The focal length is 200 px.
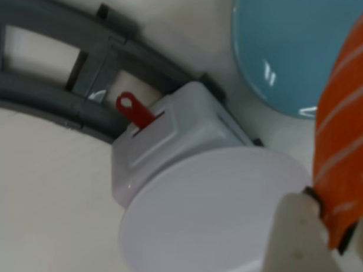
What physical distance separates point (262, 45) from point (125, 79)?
151mm

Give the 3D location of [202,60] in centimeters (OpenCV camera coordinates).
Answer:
(2.5, -8.7, 24.8)

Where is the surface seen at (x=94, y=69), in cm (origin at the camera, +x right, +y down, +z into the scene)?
(-9.2, -7.0, 21.6)

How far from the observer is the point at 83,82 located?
0.22m

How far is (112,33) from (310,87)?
222 millimetres

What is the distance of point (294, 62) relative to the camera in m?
0.24

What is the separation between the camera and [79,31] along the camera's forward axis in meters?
0.20

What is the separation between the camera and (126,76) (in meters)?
0.23

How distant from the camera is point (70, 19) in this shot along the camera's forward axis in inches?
7.52

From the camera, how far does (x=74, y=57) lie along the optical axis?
0.21 metres

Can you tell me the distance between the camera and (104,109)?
0.23 m

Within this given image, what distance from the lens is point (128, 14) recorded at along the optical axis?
21.4cm

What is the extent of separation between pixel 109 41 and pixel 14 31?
0.09 m

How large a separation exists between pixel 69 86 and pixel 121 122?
6.7cm

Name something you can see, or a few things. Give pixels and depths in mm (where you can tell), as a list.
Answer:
- blue dish [289,48]: 236 mm
- sushi [345,114]
- red coupler [133,108]
